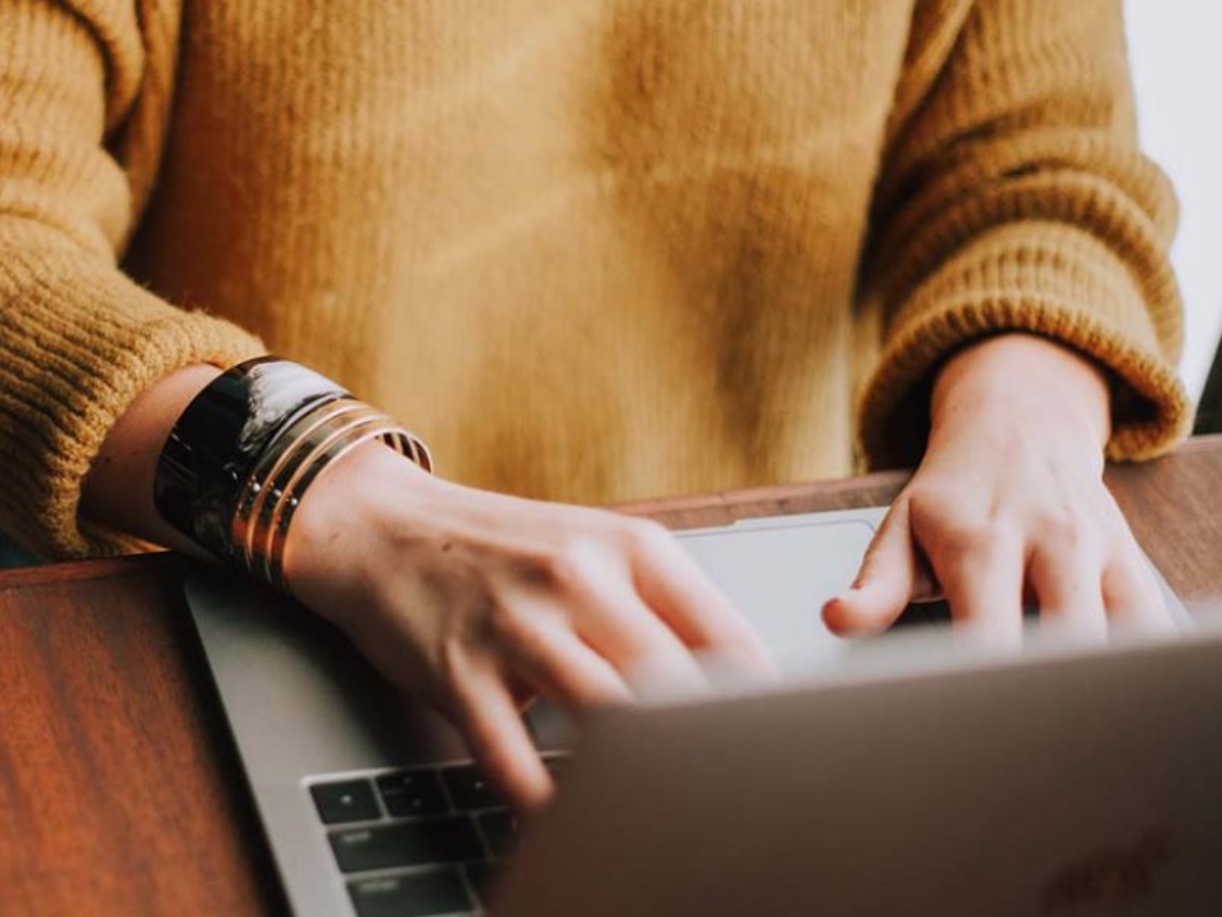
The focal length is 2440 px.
physical length of the black bangle bracelet near (229, 443) - 2 inches
physical length of the gold bangle bracelet near (300, 473) - 2 inches
grip width for the ribbed sweater cuff near (1037, 306) - 4 inches
the gold bangle bracelet near (300, 473) distance from lens - 27 inches
